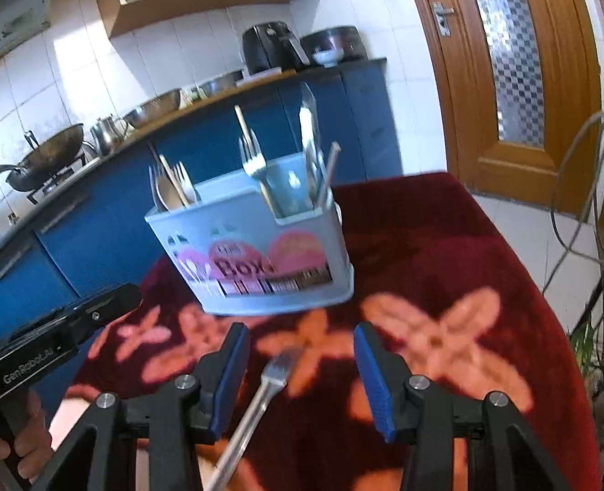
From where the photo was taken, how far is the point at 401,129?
145.9 cm

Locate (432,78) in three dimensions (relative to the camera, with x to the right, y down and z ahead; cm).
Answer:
(66.9, -86.5, 114.0)

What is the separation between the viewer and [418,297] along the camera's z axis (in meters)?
0.258

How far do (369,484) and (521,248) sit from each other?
1.246 m

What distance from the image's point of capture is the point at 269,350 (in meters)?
0.253

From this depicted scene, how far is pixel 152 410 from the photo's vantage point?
0.196 feet

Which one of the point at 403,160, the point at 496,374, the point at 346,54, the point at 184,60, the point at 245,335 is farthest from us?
the point at 403,160

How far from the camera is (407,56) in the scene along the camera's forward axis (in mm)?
1145

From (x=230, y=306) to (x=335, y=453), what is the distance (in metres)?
0.208

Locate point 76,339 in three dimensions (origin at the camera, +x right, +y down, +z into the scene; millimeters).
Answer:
(-122, 49, 108)

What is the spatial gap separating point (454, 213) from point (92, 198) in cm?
76.0

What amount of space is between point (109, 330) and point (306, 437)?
0.352 meters

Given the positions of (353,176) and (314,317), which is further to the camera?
(353,176)

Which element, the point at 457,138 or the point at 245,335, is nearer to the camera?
the point at 245,335

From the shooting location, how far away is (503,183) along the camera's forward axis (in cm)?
118.4

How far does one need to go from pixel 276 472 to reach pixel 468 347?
17.9 centimetres

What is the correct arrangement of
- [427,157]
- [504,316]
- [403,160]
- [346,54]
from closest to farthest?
1. [504,316]
2. [346,54]
3. [427,157]
4. [403,160]

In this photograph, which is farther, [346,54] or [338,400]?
[346,54]

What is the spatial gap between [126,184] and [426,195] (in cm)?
67.9

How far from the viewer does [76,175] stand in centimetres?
49.8

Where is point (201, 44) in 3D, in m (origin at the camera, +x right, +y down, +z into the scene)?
(-0.490, -1.001, 1.061)

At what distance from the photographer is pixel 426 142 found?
1405mm

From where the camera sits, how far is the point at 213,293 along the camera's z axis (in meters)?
0.310
